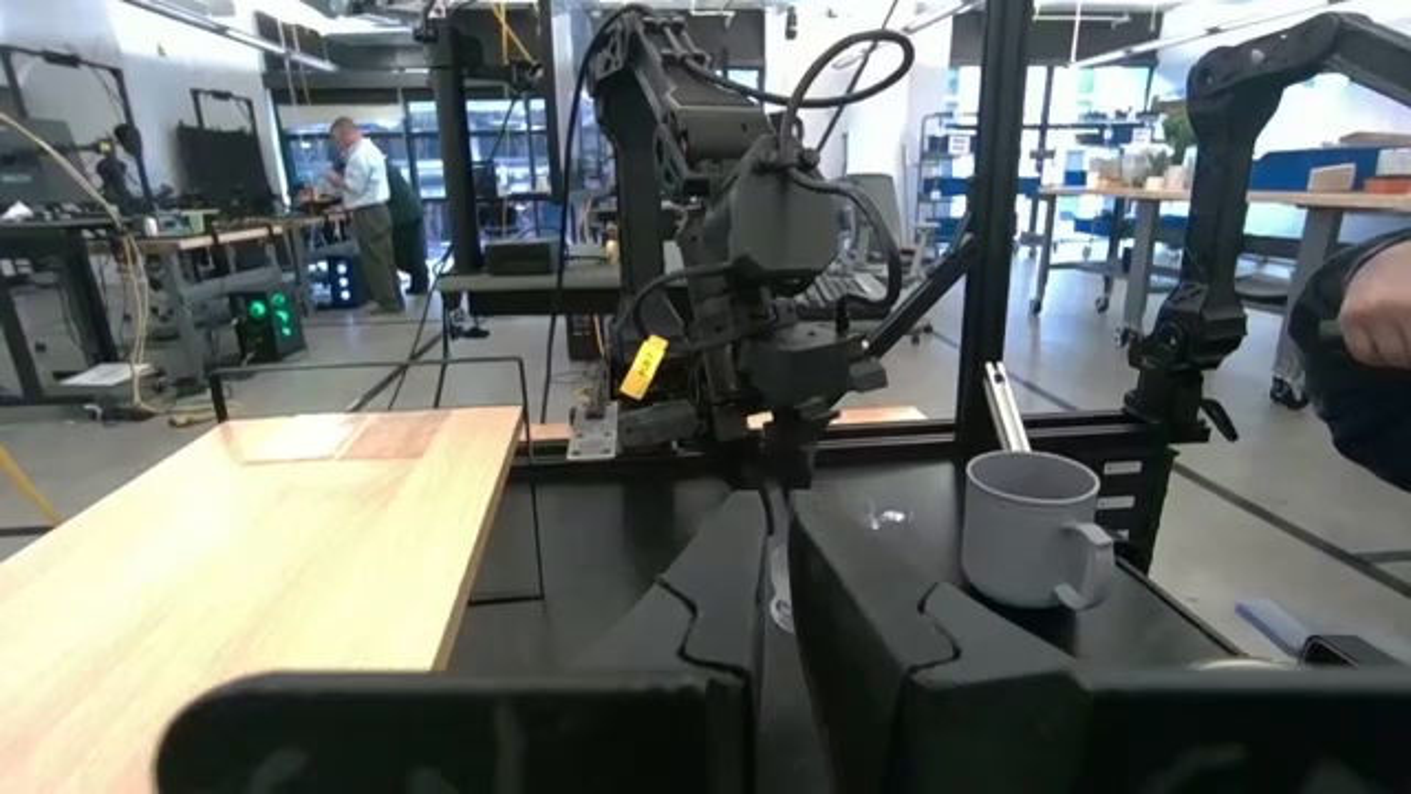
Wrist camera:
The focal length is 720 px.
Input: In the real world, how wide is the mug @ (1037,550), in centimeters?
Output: 9.4 centimeters
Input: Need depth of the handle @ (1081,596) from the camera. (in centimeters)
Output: 46.0 centimeters
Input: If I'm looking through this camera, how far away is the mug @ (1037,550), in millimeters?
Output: 471 millimeters
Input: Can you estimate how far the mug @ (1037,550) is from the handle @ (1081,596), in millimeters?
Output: 39 millimeters
